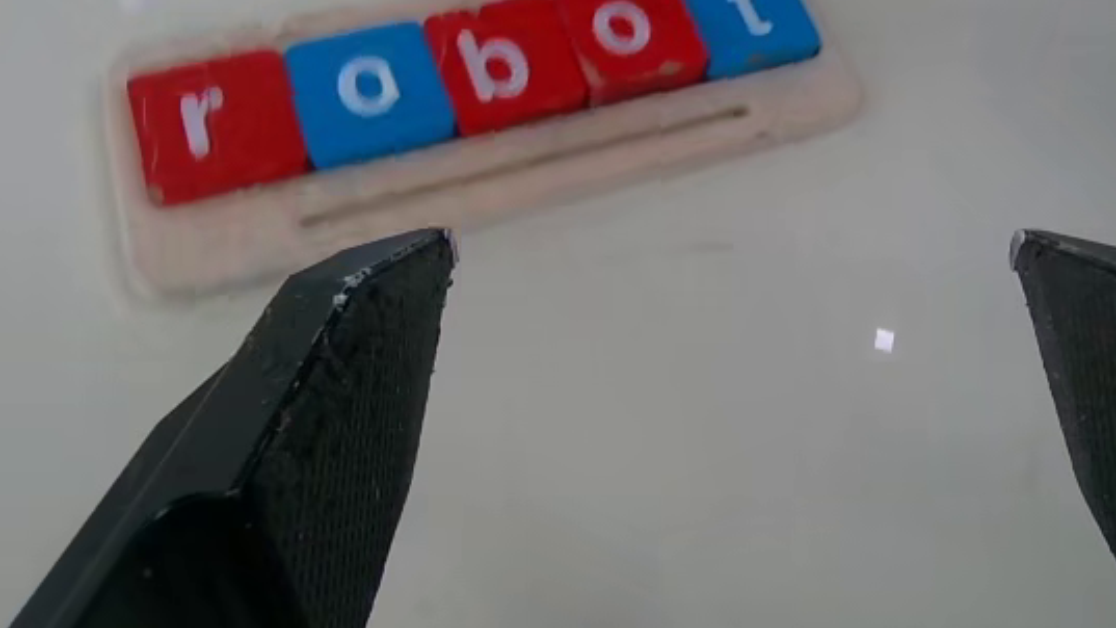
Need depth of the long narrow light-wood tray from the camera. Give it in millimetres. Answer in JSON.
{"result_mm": 174}
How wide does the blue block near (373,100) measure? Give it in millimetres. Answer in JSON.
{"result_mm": 29}
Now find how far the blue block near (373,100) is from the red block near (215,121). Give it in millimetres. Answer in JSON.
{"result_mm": 31}
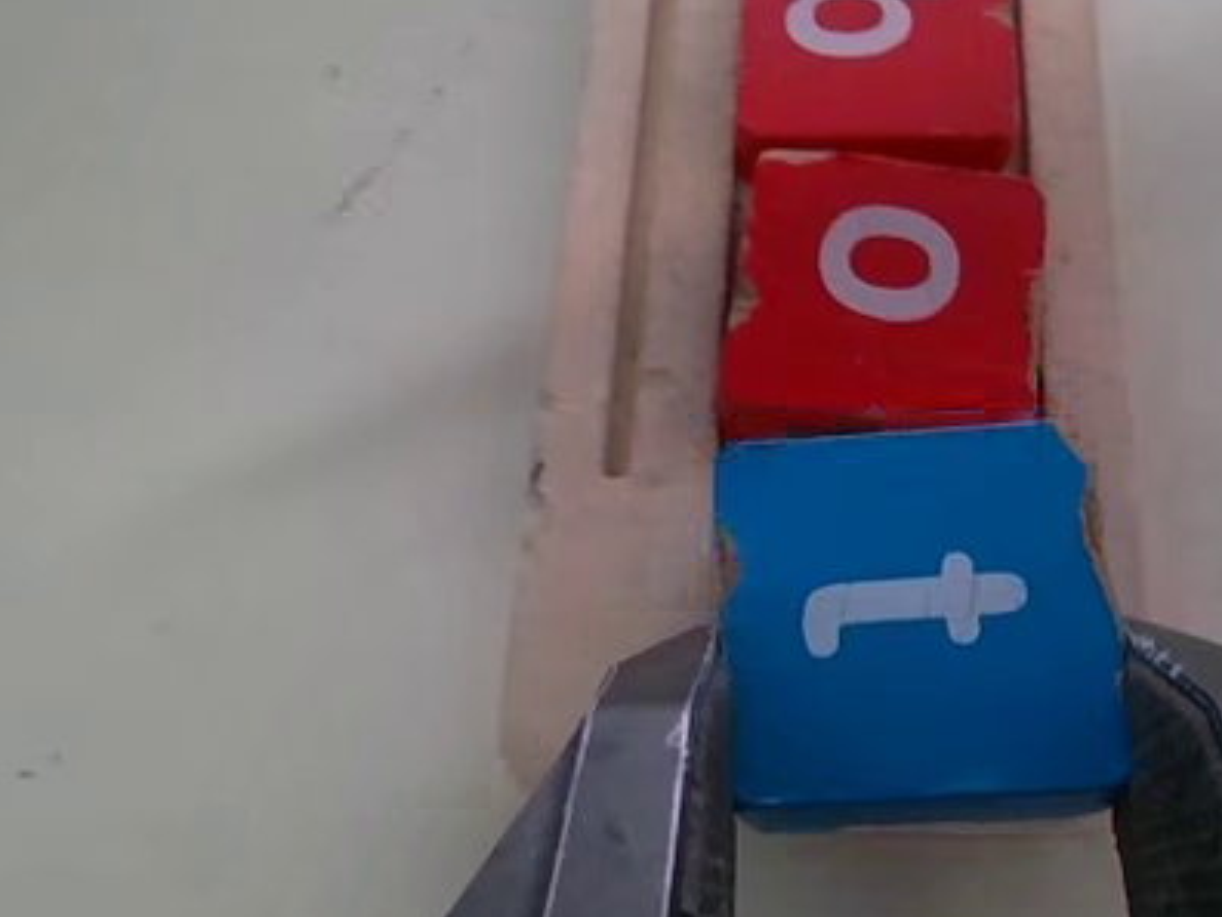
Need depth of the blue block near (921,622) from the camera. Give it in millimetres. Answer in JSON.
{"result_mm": 95}
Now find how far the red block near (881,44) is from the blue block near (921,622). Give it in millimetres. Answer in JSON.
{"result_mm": 65}
